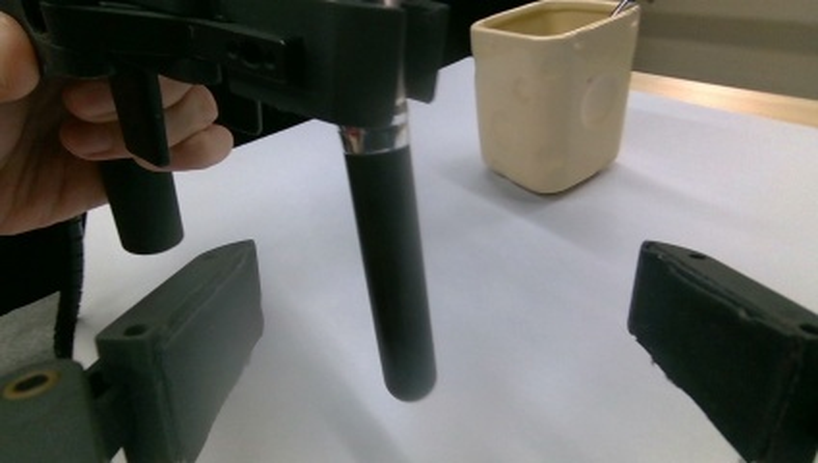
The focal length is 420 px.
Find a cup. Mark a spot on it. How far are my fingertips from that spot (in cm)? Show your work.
Where the fingertips would meet: at (441, 255), depth: about 11.2 cm
Cup: at (552, 47), depth: about 23.0 cm
Ahead = object depth - fingertip depth = 23.0 - 11.2 = 11.8 cm
Right of the fingertips: about 7.1 cm
Down from the fingertips: about -10.8 cm
Total distance = sqrt(ahead^2 + right^2 + down^2) = sqrt(11.8^2 + 7.1^2 + (-10.8)^2) = 17.5 cm
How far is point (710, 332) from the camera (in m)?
0.071
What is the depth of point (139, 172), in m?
0.161
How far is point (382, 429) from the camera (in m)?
0.183
